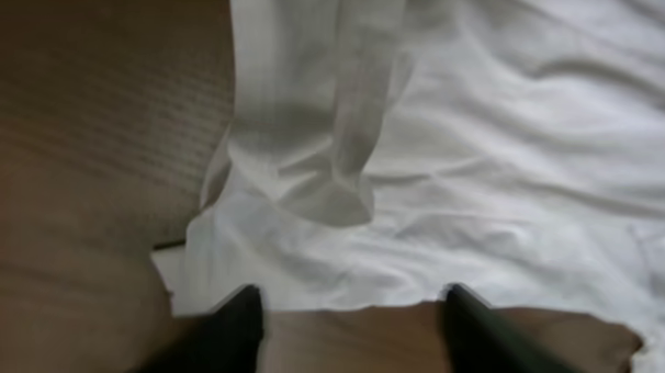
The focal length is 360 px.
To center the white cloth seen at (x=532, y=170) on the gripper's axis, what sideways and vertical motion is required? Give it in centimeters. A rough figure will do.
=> 11 to the right; 2 down
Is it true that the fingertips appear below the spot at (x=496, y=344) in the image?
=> no
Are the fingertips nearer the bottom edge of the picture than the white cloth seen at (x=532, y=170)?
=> yes
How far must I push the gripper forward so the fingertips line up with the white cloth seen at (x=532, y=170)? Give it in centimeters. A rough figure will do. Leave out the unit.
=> 13
